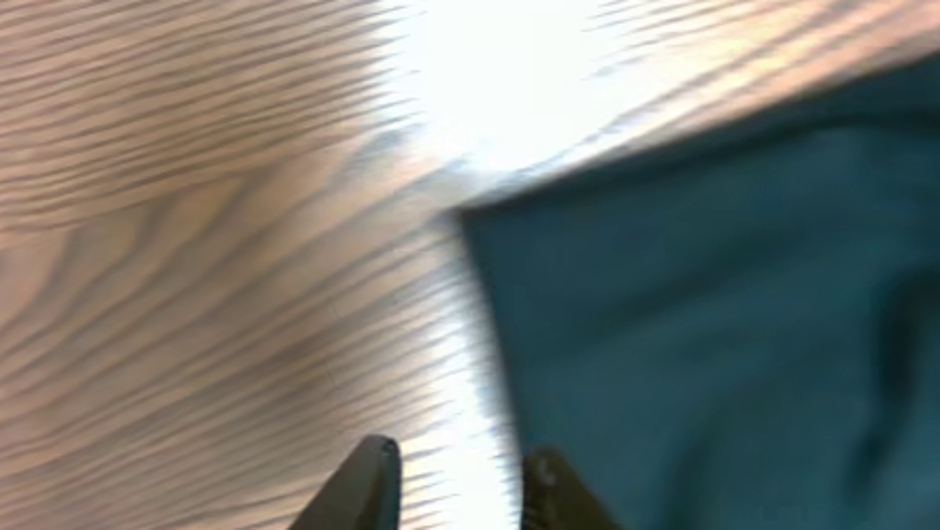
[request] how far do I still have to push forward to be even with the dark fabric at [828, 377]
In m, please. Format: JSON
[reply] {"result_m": 0.163}
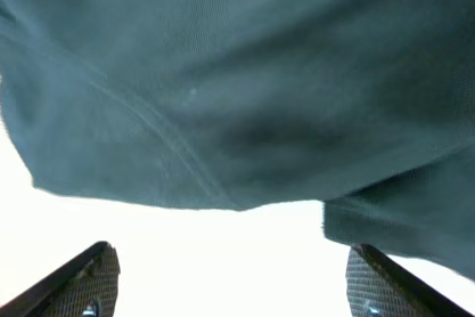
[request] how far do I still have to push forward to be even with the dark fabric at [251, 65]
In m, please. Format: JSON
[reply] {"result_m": 0.106}
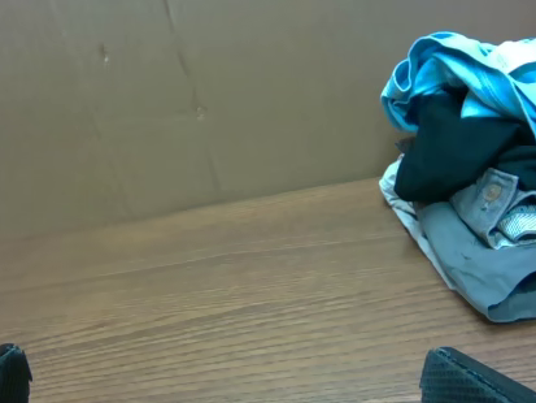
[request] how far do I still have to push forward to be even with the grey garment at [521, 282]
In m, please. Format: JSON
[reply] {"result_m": 0.189}
